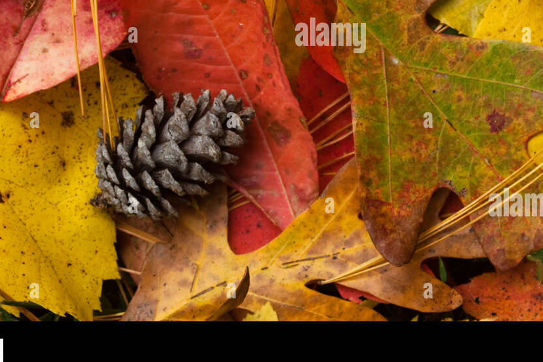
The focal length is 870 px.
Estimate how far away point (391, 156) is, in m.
0.225
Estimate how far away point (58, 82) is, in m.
0.233
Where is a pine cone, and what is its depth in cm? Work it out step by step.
Pixel: (168, 153)
Endpoints: (92, 201), (248, 107)
Size in the image = sqrt((248 - 92)^2 + (201 - 107)^2) = 182 px
Actual size ≈ 4.8 cm
Depth = focal length * actual size / size in the image = 870 * 4.8 / 182 = 22.9 cm
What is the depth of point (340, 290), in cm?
23.4
